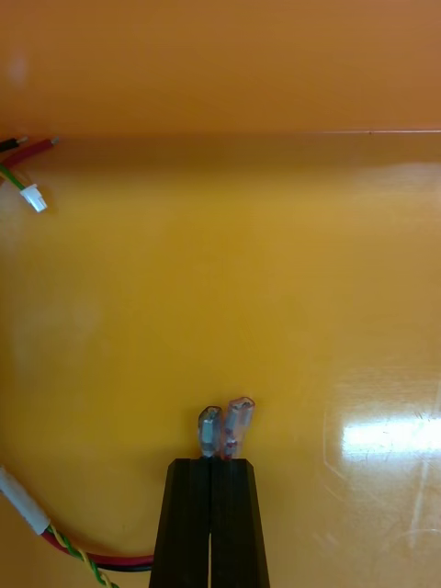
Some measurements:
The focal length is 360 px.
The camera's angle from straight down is 16 deg.
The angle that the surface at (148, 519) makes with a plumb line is 90 deg.
